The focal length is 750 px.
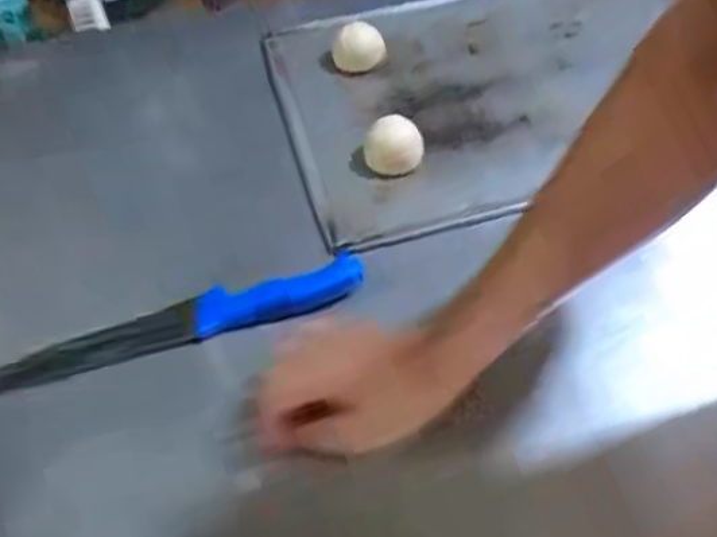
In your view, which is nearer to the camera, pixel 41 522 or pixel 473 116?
pixel 41 522

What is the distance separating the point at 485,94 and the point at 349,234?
23.5 centimetres

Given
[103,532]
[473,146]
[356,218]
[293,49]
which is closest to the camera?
[103,532]

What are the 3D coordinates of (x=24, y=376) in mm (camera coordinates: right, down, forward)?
(-245, 79, 559)

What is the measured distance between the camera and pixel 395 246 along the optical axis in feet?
2.067

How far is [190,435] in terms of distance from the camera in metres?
0.561

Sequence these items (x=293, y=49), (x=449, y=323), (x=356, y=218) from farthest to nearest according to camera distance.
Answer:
(x=293, y=49) > (x=356, y=218) > (x=449, y=323)

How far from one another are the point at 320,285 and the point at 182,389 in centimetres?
13.0

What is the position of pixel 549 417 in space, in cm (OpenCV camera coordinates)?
(14.4, 11.3, 56.1)

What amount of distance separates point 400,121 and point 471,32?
0.193 metres

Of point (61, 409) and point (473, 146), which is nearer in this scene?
point (61, 409)

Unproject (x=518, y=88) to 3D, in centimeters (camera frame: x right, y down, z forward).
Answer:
(16.3, -18.4, 75.9)

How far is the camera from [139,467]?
1.823 feet

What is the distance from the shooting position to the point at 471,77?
0.775 meters

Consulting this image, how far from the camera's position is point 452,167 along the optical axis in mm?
688

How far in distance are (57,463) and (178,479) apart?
8.6 centimetres

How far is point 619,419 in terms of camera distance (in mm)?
560

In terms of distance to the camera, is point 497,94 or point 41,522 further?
point 497,94

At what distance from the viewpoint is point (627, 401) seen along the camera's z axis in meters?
0.562

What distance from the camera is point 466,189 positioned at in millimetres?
664

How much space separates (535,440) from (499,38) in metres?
0.455

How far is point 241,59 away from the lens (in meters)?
0.859

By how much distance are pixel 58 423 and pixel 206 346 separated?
11.7 cm
